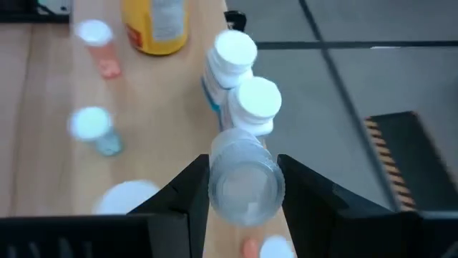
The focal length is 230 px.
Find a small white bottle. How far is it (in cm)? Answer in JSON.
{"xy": [232, 53], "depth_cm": 21.8}
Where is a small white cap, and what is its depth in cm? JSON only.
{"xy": [89, 122], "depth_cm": 18.1}
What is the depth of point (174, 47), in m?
0.284
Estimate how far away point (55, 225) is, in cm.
3.4
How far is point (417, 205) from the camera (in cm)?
134.0
